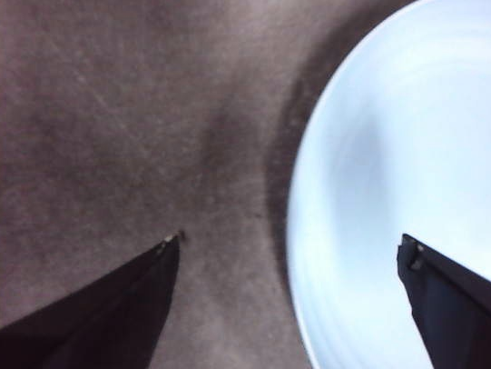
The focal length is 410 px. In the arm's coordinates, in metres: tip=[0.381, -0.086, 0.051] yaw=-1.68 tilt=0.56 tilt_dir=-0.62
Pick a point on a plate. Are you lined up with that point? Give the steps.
Plate: at (438, 137)
Spot straight below the gripper: (262, 253)
Offset right in the picture: about 0.080 m
Offset up in the picture: about 0.049 m
Picture right, in the arm's axes = (cos(yaw), sin(yaw)) = (cos(-1.68), sin(-1.68)) = (-0.109, -0.994)
Picture up, in the arm's axes = (-sin(yaw), cos(yaw)) = (0.994, -0.109)
Move = offset right * picture right + offset up * picture up = 0.080 * (-0.109, -0.994) + 0.049 * (0.994, -0.109) = (0.040, -0.085) m
New position = tip + move = (0.381, -0.086) + (0.040, -0.085) = (0.421, -0.171) m
Distance to move = sqrt(0.040^2 + (-0.085)^2) = 0.094 m
Lined up (within 0.02 m)? 0.094 >= 0.02, so no
